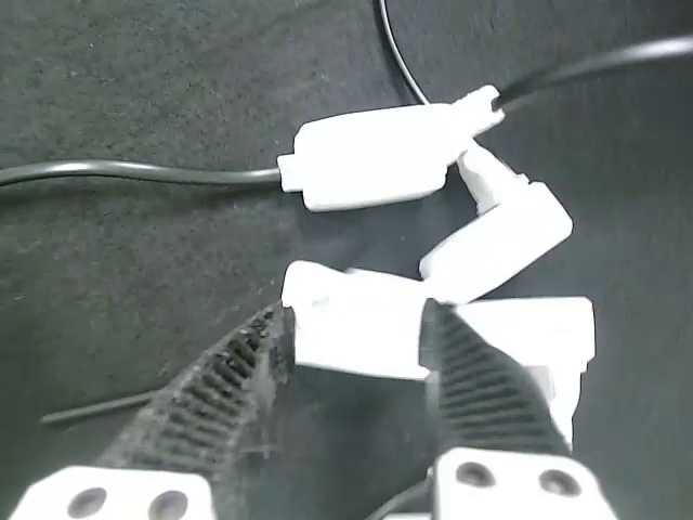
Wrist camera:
In this photo, of the surface at (x=630, y=210) and the white plug at pixel (x=347, y=337), the one closer to the camera is the white plug at pixel (x=347, y=337).
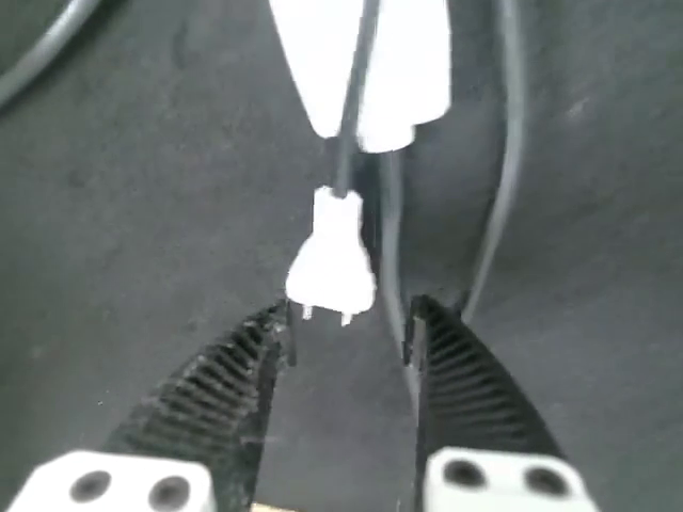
In this photo, of the surface at (x=511, y=351) and the surface at (x=510, y=241), the one closer to the camera is the surface at (x=510, y=241).
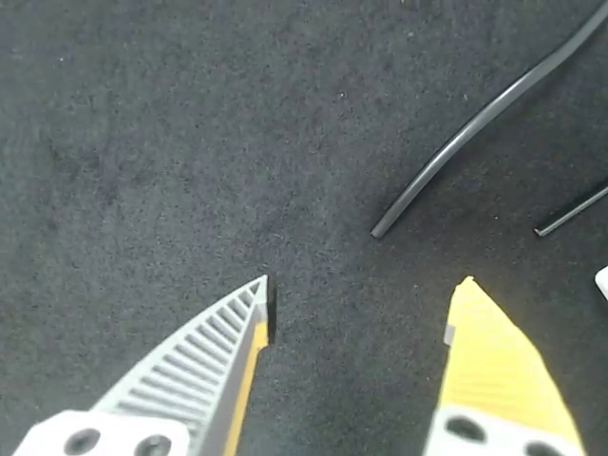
In this photo, of the surface at (x=279, y=298) and the surface at (x=392, y=66), the one closer to the camera is the surface at (x=392, y=66).
